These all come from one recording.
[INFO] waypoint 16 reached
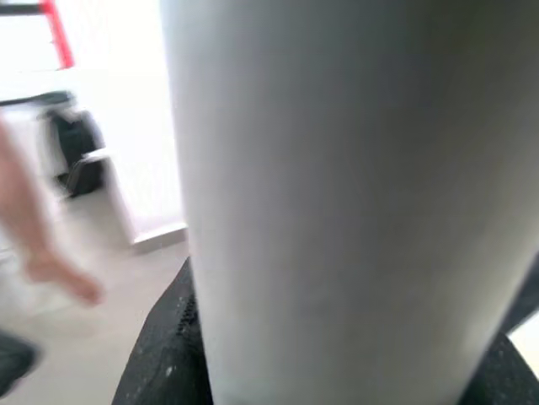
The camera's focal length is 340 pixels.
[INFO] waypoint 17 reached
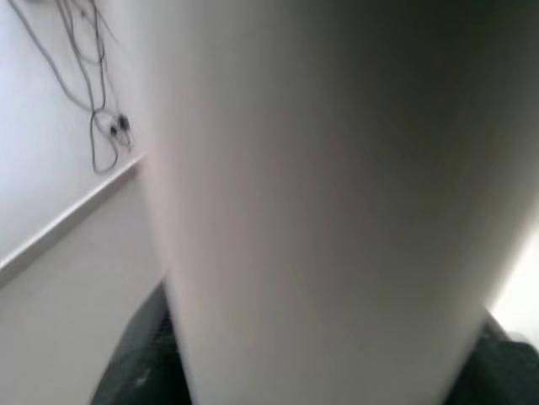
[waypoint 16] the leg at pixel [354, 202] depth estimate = 5 cm.
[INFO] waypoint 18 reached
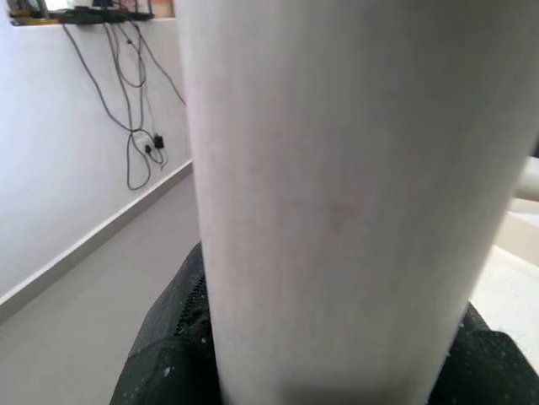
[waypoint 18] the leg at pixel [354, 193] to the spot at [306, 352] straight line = 3 cm.
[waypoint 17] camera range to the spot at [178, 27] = 9 cm.
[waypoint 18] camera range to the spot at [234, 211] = 5 cm.
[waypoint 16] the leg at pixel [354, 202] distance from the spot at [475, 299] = 3 cm.
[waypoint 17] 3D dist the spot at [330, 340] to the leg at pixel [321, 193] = 3 cm.
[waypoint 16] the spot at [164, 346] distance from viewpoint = 6 cm.
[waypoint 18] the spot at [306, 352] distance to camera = 6 cm.
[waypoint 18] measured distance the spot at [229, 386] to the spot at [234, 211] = 4 cm.
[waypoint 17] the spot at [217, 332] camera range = 6 cm.
